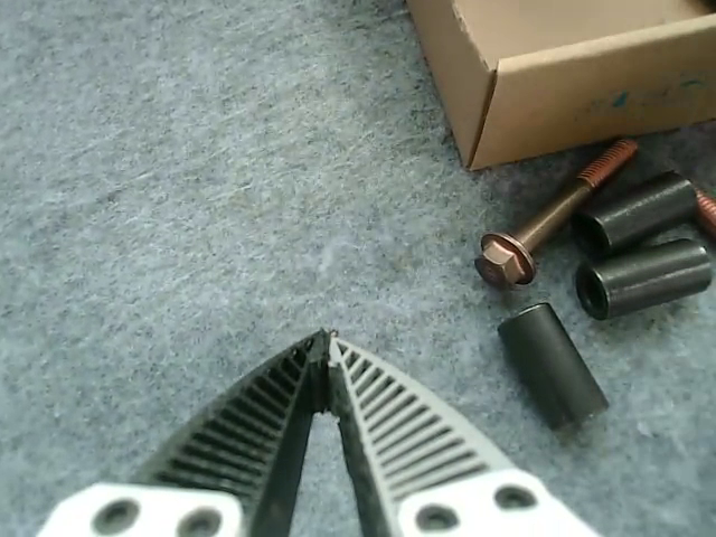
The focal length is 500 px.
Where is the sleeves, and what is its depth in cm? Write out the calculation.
Pixel: (550, 363)
Opposite edges: (524, 383), (577, 351)
Size in the image = √((577 - 524)² + (383 - 351)²) = 62 px
True size ≈ 1.8 cm
Depth = focal length × true size / size in the image = 500 × 1.8 / 62 = 14.5 cm
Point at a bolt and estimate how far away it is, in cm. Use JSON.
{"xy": [548, 218], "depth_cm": 16.5}
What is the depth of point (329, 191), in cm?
18.6
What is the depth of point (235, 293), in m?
0.174
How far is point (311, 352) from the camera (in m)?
0.118
